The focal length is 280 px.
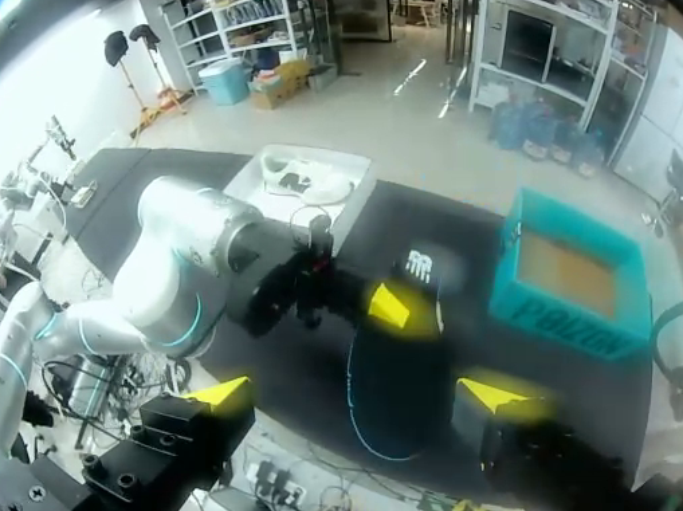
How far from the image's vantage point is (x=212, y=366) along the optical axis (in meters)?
0.584

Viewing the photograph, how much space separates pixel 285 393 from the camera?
1.745 feet

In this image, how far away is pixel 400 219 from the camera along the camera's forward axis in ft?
2.435

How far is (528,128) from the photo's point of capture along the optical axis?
183.5 cm

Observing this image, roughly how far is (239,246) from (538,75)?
3.001 meters

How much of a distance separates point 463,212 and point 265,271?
2.121 feet

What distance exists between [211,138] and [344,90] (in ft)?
5.358

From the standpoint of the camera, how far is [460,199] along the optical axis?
1.821m

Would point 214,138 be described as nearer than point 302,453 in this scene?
No

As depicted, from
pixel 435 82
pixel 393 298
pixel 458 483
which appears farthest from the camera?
pixel 435 82

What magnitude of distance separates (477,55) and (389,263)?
8.292ft

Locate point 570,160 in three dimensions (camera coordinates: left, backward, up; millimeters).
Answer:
(-2050, -1839, 934)

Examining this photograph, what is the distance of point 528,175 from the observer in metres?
1.907

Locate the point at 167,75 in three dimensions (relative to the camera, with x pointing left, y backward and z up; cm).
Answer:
(286.3, -327.1, 299.8)

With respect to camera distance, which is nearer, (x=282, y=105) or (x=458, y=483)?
(x=458, y=483)

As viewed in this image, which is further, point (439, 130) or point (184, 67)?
point (184, 67)

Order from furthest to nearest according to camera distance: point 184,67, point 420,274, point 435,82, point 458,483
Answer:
point 184,67 → point 435,82 → point 458,483 → point 420,274

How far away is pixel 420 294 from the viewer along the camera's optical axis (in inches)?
10.93

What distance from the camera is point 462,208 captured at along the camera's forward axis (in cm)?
73.8

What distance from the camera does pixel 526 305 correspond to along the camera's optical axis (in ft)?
1.518

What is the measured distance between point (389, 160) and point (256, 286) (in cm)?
209.9

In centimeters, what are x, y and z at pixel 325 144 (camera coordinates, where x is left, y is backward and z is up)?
(14.9, -235.2, 97.8)

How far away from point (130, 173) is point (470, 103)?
2963 millimetres
